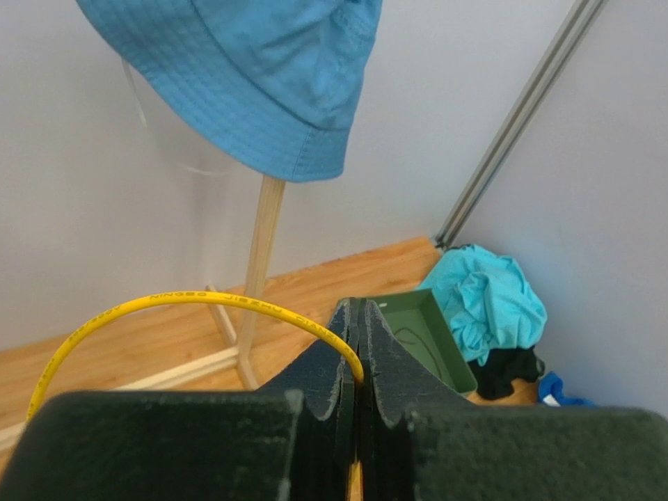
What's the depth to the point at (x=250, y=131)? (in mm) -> 328
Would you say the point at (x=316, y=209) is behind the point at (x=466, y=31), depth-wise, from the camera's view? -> yes
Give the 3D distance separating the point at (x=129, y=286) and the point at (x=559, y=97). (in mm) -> 734
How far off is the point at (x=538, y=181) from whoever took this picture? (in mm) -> 792
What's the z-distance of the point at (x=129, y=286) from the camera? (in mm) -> 660
